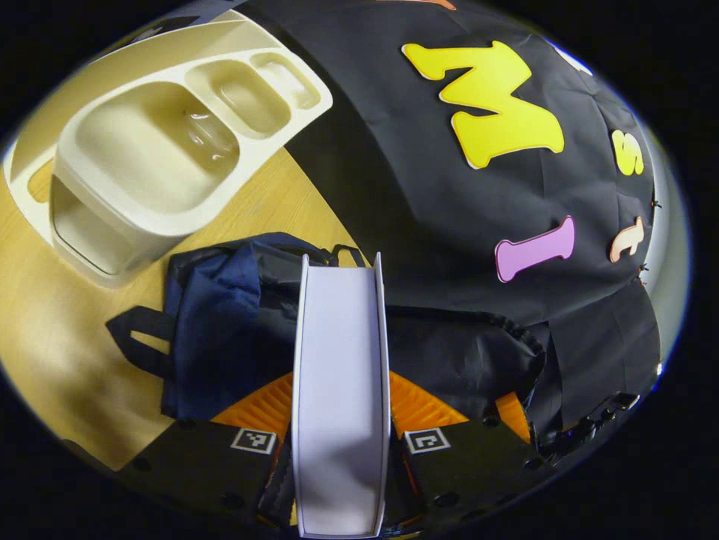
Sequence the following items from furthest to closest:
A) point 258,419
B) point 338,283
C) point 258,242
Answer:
point 258,242 → point 338,283 → point 258,419

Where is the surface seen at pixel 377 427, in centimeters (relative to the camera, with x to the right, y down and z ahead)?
(1.0, 7.7, 8.2)

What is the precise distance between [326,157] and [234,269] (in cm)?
35.2

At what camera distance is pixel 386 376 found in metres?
0.096

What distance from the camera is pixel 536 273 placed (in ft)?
1.928

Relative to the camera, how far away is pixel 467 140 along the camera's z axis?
37.3 centimetres

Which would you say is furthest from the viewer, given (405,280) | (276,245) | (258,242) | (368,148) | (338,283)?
(405,280)

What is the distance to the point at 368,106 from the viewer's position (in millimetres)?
336

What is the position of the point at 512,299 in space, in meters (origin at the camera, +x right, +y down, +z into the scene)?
(0.527, 0.111, 0.684)

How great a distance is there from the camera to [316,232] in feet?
1.518

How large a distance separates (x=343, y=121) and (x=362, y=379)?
17.93 inches

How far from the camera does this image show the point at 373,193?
0.496 meters

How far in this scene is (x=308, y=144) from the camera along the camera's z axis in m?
0.409

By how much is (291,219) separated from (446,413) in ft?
1.297

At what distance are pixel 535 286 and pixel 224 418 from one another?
2.790 ft

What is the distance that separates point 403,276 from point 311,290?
610 mm

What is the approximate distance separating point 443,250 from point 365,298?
0.535m

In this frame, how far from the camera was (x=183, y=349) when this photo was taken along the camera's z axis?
0.149 m

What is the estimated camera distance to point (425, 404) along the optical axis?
0.302ft

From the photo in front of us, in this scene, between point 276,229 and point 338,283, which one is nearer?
point 338,283

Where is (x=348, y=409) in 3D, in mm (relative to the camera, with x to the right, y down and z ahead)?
(-3, 69, 87)

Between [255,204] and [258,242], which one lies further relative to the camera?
[255,204]
